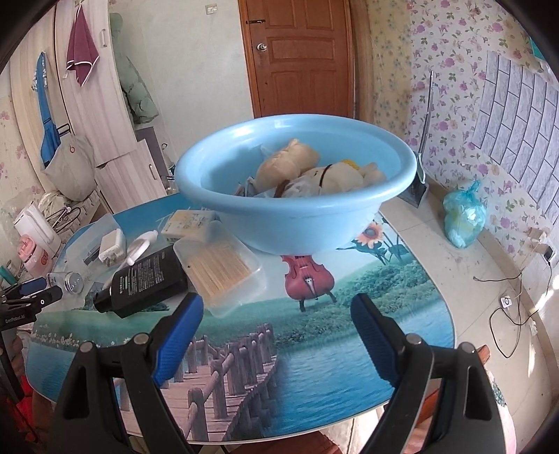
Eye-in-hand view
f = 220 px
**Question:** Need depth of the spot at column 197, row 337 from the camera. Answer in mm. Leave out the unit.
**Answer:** 162

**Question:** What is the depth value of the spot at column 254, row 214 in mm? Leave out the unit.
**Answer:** 129

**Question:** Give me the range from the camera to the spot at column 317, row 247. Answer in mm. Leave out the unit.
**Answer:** 192

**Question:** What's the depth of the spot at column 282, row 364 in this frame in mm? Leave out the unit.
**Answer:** 142

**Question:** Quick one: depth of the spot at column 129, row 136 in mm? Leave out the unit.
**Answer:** 709

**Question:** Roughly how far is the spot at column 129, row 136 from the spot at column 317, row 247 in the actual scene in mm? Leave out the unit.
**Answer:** 972

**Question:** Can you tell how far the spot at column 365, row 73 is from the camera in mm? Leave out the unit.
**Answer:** 1231

